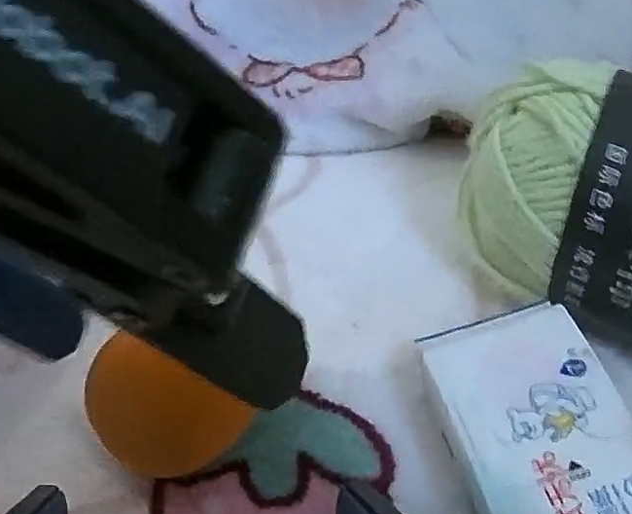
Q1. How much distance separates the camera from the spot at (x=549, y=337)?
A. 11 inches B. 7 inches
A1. B. 7 inches

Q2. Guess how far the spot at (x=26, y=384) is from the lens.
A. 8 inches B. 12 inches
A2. A. 8 inches

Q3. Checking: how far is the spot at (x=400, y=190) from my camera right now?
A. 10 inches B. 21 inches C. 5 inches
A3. A. 10 inches

